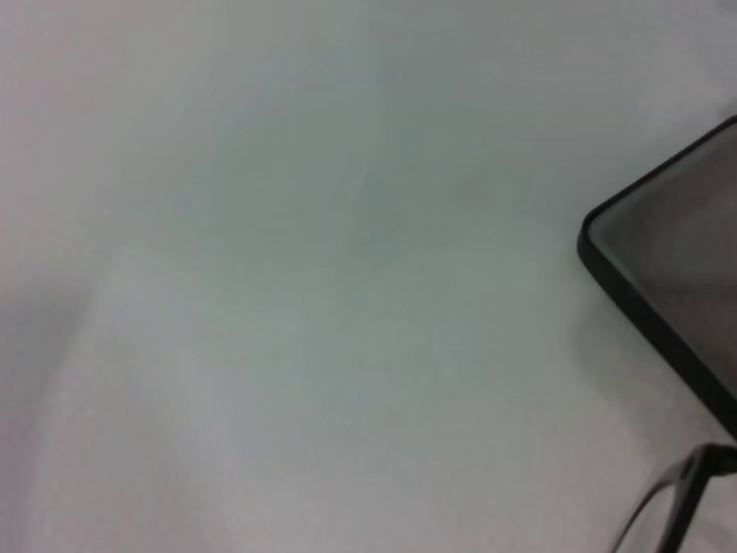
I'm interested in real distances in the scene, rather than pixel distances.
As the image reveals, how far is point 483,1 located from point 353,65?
49mm

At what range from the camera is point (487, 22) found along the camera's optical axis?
0.259 m

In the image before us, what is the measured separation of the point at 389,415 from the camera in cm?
22.0

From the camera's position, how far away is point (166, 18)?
0.273m

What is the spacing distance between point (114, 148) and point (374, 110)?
0.087m

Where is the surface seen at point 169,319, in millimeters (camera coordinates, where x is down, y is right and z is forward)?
(13, -60, 236)

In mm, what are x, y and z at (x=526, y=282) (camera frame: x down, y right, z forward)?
(2, 47, 229)

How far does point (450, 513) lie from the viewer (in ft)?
0.691

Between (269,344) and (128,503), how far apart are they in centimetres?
5.8

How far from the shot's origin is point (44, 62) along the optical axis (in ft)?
0.906

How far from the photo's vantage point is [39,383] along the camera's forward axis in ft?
0.775

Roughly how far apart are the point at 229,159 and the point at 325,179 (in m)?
0.032

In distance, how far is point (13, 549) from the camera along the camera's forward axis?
222 millimetres

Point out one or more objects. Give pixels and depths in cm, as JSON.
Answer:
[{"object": "case", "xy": [704, 275], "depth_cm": 21.3}]

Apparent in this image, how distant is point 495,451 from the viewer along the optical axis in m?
0.215
